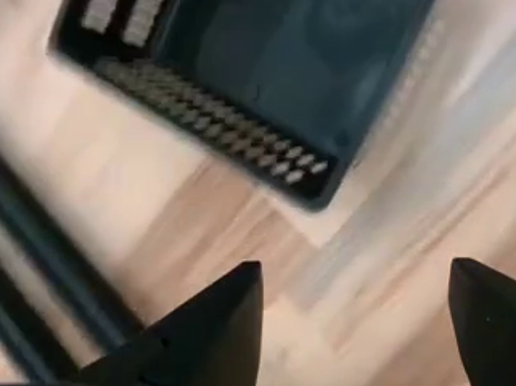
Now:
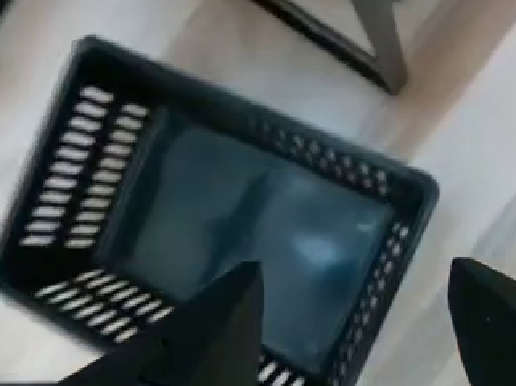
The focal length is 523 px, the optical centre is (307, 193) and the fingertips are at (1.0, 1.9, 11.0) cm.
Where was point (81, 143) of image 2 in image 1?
out of view
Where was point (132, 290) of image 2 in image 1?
[182, 85]
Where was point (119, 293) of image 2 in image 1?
[170, 84]
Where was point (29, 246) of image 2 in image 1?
[87, 29]
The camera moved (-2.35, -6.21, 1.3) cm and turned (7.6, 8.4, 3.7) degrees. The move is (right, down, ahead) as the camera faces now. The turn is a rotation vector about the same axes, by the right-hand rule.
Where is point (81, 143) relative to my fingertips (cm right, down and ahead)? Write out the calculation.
Match in image 1: out of view, so can't triangulate
Depth by eye ≈ 22.7 cm
Right of the camera = (x − centre x) × depth ÷ focal length = (81 − 307) × 22.7 ÷ 523 = -9.8 cm
Down from the camera = (y − centre y) × depth ÷ focal length = (143 − 193) × 22.7 ÷ 523 = -2.2 cm
From the fingertips = (right, down, depth) − fingertips = (-9.8, -2.2, 22.7) − (1.0, 1.9, 11.0) = (-10.8, -4.1, 11.7) cm
If I closed now, would that point be between the fingertips? no
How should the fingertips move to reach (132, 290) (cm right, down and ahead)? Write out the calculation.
Match in image 1: (182, 85)
Lens distortion: small
With the camera's turn undone = (182, 85) rotated by (-7.6, -8.4, -3.7) degrees = (96, 163)
Disparity in y = 163 − 290 = -127 px
Pixels from centre = 163 − 193 = -30 px
Depth = (focal length × move down − pixels from centre × move ahead) ÷ disparity = (523 × (-6.21) − (-30) × 1.3) ÷ (-127) = (-3247.83 − (-39)) ÷ (-127) = -3208.83 ÷ (-127) = 25.3 cm
Right of the camera = (x − centre x) × depth ÷ focal length = (132 − 307) × 25.3 ÷ 523 = -8.5 cm
Down from the camera = (y − centre y) × depth ÷ focal length = (290 − 193) × 25.3 ÷ 523 = 4.7 cm
From the fingertips = (right, down, depth) − fingertips = (-8.5, 4.7, 25.3) − (1.0, 1.9, 11.0) = (-9.5, 2.8, 14.3) cm
If I closed now, would that point be between the fingertips? no
